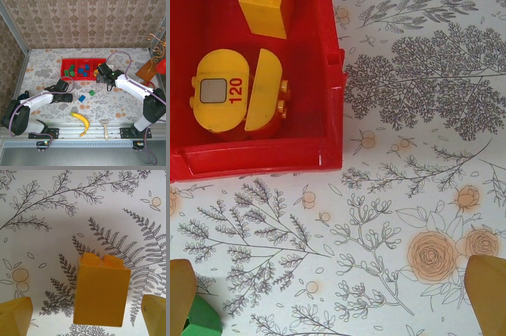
What two moves in the plane perpendicular to the gripper's axis would put the TCP in line with the green brick seen at 203,320?
Left 9 centimetres; down 10 centimetres.
The green brick seen at 203,320: how far in front of the fingers, along the direction the hand points?
6 centimetres.
